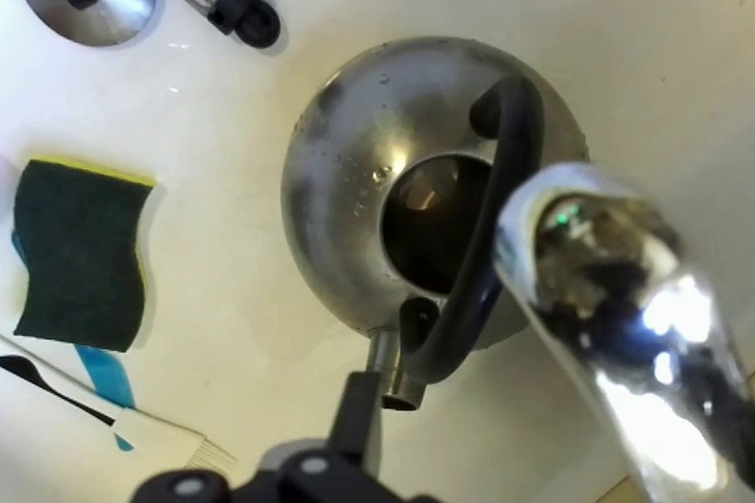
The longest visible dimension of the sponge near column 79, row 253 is 12 centimetres.
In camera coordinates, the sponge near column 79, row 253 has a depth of 44 centimetres.
